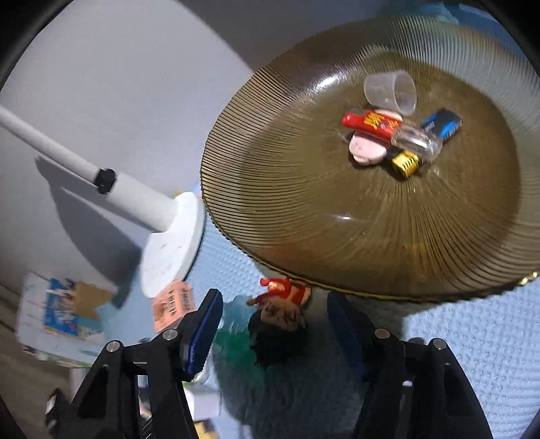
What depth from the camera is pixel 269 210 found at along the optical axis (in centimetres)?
13.5

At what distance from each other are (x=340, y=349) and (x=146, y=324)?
0.907 feet

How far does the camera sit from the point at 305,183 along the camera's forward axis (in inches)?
6.06

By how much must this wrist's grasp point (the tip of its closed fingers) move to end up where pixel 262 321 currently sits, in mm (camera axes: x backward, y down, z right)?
(14, 12, -6)

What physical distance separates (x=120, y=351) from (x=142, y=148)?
280 mm

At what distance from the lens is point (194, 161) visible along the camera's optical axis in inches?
11.22

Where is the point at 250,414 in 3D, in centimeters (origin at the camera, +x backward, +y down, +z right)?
(-11.6, 13.5, -1.6)

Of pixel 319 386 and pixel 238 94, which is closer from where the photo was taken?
pixel 319 386

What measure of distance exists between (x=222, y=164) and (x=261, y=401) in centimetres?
17.7

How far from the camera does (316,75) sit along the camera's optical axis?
0.567 feet

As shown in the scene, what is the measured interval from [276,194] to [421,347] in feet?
0.424

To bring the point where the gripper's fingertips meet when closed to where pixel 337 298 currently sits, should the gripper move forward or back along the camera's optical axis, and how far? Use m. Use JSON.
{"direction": "back", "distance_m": 0.034}

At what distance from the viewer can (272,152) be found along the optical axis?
6.72 inches

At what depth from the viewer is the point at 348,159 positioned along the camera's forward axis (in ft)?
0.493

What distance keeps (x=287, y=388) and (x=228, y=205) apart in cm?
12.6

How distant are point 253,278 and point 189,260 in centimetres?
8.9

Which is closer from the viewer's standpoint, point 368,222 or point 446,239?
point 446,239

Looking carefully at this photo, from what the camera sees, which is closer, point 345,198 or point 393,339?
point 393,339

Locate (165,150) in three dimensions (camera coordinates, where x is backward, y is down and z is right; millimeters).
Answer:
(-255, -126, -153)

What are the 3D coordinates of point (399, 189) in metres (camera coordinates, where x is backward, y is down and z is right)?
(-0.117, -0.032, 0.085)

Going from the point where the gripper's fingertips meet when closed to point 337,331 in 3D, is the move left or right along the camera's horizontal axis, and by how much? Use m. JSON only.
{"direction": "right", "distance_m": 0.031}

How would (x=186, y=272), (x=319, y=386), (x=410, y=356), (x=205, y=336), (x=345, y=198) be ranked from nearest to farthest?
(x=410, y=356)
(x=205, y=336)
(x=319, y=386)
(x=345, y=198)
(x=186, y=272)

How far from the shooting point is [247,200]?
0.135 metres

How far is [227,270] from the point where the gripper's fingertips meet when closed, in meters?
0.072

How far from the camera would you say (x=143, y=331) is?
24.9cm

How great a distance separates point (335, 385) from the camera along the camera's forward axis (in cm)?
9.7

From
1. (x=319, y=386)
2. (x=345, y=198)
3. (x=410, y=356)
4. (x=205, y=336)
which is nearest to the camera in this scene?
(x=410, y=356)
